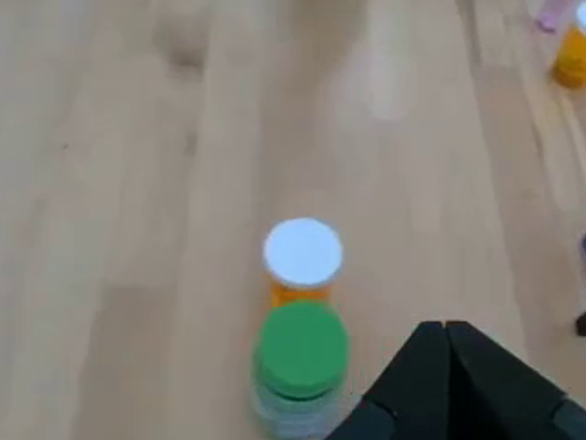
farther from viewpoint the spot at x=232, y=240 vs the orange bottle near x=585, y=42:
the orange bottle near x=585, y=42
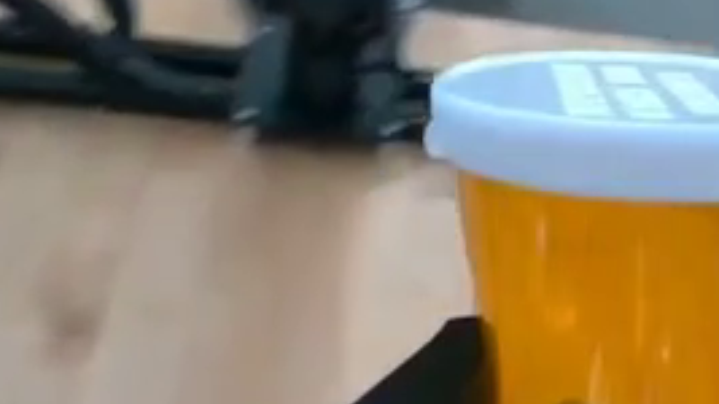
farther from viewpoint the white cap near x=639, y=133 vs the spot at x=130, y=394:
the spot at x=130, y=394
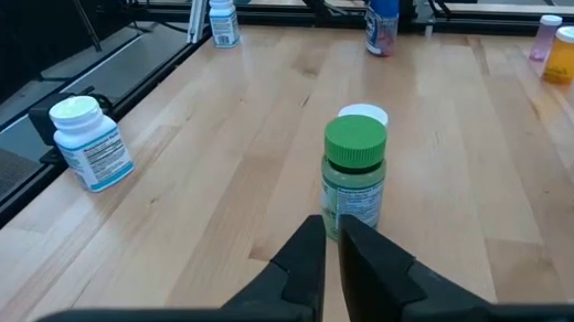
farther from viewpoint the spot at x=234, y=244 vs the green bottle near x=354, y=183:
the spot at x=234, y=244
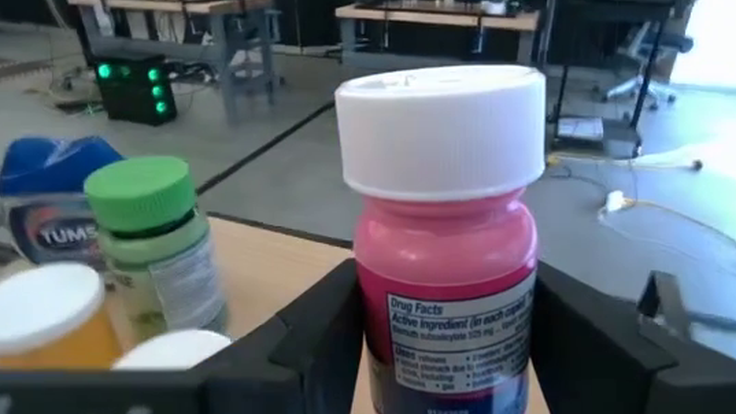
farther from viewpoint the spot at x=218, y=306 vs the spot at x=369, y=161:
the spot at x=218, y=306
